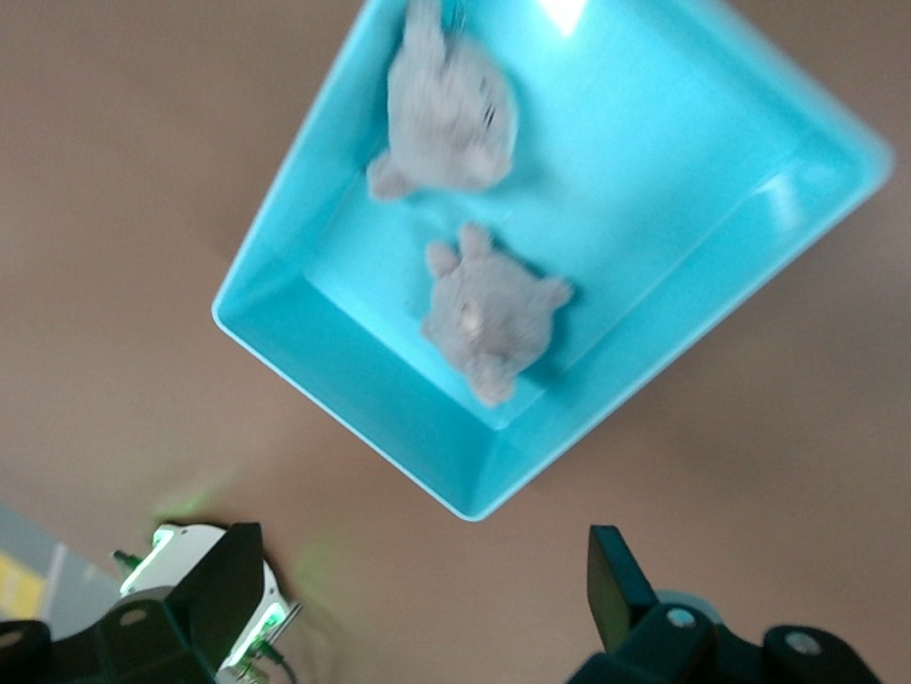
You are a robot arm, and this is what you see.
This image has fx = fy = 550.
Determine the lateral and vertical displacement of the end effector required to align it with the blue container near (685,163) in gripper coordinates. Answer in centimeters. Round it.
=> Right by 16 centimeters and up by 16 centimeters
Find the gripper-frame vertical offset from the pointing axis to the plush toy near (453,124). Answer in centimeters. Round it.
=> Up by 17 centimeters
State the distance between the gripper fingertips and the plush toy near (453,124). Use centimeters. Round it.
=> 23 centimeters
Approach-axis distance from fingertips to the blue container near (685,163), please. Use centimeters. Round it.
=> 21 centimeters
